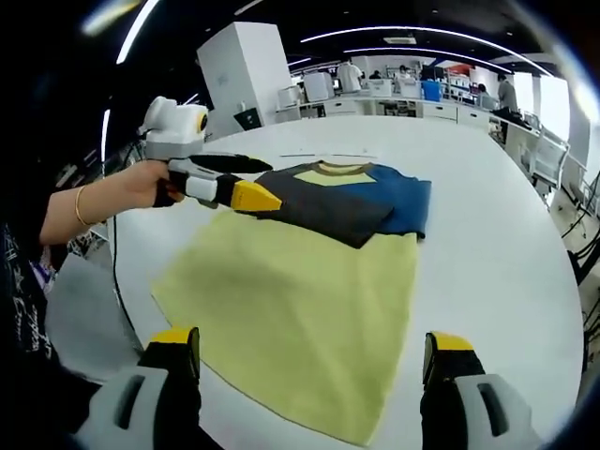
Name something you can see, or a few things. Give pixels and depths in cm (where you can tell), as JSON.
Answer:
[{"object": "brown collar", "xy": [342, 169], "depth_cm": 39.5}, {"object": "blue sleeve", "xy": [403, 202], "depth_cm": 26.8}, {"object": "white pillar", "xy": [244, 70]}, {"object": "dark grey sleeve", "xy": [328, 211], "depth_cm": 29.5}, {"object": "white table", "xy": [506, 216]}]

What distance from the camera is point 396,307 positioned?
16.9 centimetres

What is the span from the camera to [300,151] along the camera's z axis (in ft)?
1.81

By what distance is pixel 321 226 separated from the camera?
0.898 feet

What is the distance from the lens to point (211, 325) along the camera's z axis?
194mm

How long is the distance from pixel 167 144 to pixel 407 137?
2.058ft

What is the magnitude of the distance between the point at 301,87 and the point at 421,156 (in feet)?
8.20

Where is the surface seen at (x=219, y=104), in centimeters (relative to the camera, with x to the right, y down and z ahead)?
(-145.3, -222.5, 242.1)

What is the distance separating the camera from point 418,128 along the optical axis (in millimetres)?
573

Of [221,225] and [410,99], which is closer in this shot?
[221,225]

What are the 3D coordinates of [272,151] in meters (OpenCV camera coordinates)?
(-0.126, -0.308, 0.625)

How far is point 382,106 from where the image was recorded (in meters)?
3.25

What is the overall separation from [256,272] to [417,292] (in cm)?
18.9

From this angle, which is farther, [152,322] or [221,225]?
[221,225]

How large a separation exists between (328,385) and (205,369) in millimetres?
128

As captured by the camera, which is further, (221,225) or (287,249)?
(221,225)

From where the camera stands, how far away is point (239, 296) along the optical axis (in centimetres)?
21.9

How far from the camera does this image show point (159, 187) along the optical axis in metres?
0.18
